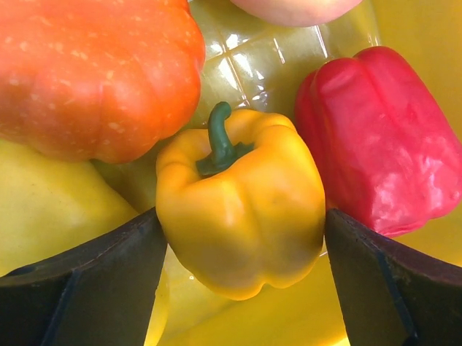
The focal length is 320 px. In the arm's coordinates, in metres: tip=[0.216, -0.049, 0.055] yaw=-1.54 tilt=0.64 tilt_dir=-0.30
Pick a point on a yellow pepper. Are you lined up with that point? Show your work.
Yellow pepper: at (252, 197)
Where the gripper would land, going straight down: (244, 215)
Error right in the image ≈ -0.004 m
Error up in the image ≈ 0.020 m
Image right, in the arm's axes = (cos(yaw), sin(yaw)) = (cos(-1.54), sin(-1.54)) = (0.031, -1.000)
Image up, in the arm's axes = (-sin(yaw), cos(yaw)) = (1.000, 0.031)
Move = error right * image right + error up * image up = -0.004 * (0.031, -1.000) + 0.020 * (1.000, 0.031) = (0.020, 0.005) m
New position = tip + move = (0.216, -0.049) + (0.020, 0.005) = (0.236, -0.044) m
Length of the move = sqrt(0.020^2 + 0.005^2) = 0.021 m
Lined up (within 0.02 m)? 0.021 >= 0.02, so no
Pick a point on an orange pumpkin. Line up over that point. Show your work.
Orange pumpkin: at (77, 73)
Where the gripper would land, going straight down: (244, 215)
Error right in the image ≈ -0.058 m
Error up in the image ≈ 0.063 m
Image right, in the arm's axes = (cos(yaw), sin(yaw)) = (cos(-1.54), sin(-1.54)) = (0.031, -1.000)
Image up, in the arm's axes = (-sin(yaw), cos(yaw)) = (1.000, 0.031)
Move = error right * image right + error up * image up = -0.058 * (0.031, -1.000) + 0.063 * (1.000, 0.031) = (0.061, 0.060) m
New position = tip + move = (0.216, -0.049) + (0.061, 0.060) = (0.277, 0.011) m
Length of the move = sqrt(0.061^2 + 0.060^2) = 0.086 m
Lined up before the move (within 0.02 m)? 0.086 >= 0.02, so no
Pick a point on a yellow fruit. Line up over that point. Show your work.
Yellow fruit: at (27, 210)
Where the gripper would land, going straight down: (244, 215)
Error right in the image ≈ -0.086 m
Error up in the image ≈ 0.014 m
Image right, in the arm's axes = (cos(yaw), sin(yaw)) = (cos(-1.54), sin(-1.54)) = (0.031, -1.000)
Image up, in the arm's axes = (-sin(yaw), cos(yaw)) = (1.000, 0.031)
Move = error right * image right + error up * image up = -0.086 * (0.031, -1.000) + 0.014 * (1.000, 0.031) = (0.011, 0.086) m
New position = tip + move = (0.216, -0.049) + (0.011, 0.086) = (0.227, 0.037) m
Length of the move = sqrt(0.011^2 + 0.086^2) = 0.087 m
Lined up before the move (within 0.02 m)? 0.087 >= 0.02, so no
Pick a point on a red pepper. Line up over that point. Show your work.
Red pepper: at (384, 138)
Where the gripper would land, going straight down: (244, 215)
Error right in the image ≈ 0.052 m
Error up in the image ≈ 0.038 m
Image right, in the arm's axes = (cos(yaw), sin(yaw)) = (cos(-1.54), sin(-1.54)) = (0.031, -1.000)
Image up, in the arm's axes = (-sin(yaw), cos(yaw)) = (1.000, 0.031)
Move = error right * image right + error up * image up = 0.052 * (0.031, -1.000) + 0.038 * (1.000, 0.031) = (0.040, -0.051) m
New position = tip + move = (0.216, -0.049) + (0.040, -0.051) = (0.256, -0.100) m
Length of the move = sqrt(0.040^2 + (-0.051)^2) = 0.065 m
Lined up before the move (within 0.02 m)? 0.065 >= 0.02, so no
